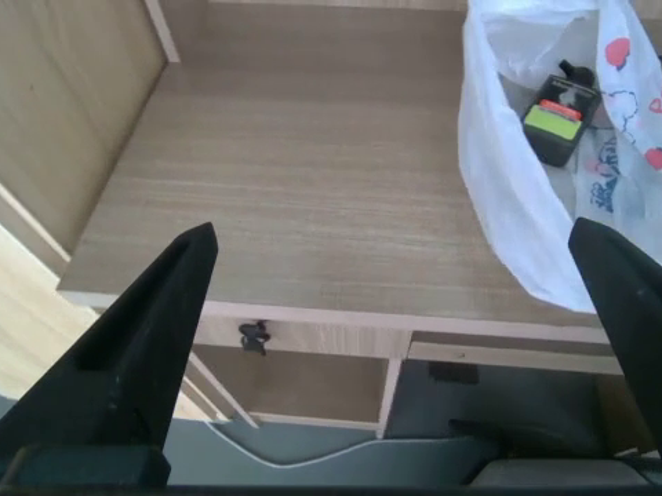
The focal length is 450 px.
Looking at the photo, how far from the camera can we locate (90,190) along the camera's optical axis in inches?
18.94

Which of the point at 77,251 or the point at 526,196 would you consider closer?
the point at 526,196

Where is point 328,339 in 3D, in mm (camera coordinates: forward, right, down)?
(488, -1, 99)

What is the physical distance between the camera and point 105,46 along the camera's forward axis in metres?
0.48

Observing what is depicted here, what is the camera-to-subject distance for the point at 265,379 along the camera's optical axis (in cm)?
95.9

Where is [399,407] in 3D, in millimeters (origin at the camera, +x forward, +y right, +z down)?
(1041, 159, 369)

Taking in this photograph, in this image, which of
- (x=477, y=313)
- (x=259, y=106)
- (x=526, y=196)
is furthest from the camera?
(x=259, y=106)

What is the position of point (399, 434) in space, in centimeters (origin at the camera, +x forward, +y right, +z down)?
(100.8, 15.5, 41.9)

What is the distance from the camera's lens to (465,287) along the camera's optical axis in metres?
0.40

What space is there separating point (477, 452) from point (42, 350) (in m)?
0.86

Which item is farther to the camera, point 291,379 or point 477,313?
point 291,379

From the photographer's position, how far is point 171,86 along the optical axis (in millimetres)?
566

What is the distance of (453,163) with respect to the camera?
1.584ft

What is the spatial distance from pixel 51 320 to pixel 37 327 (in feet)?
0.14

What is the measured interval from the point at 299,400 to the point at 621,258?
898 millimetres

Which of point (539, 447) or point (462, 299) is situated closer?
point (462, 299)

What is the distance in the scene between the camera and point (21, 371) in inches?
30.81

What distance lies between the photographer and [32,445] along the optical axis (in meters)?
0.07

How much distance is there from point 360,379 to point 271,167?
60.6 cm

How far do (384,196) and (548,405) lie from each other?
842 millimetres

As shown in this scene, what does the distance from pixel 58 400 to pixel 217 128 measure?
0.48 metres

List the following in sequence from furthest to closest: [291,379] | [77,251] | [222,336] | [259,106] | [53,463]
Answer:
[291,379] > [259,106] > [222,336] > [77,251] > [53,463]

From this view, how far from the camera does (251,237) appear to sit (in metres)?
0.43
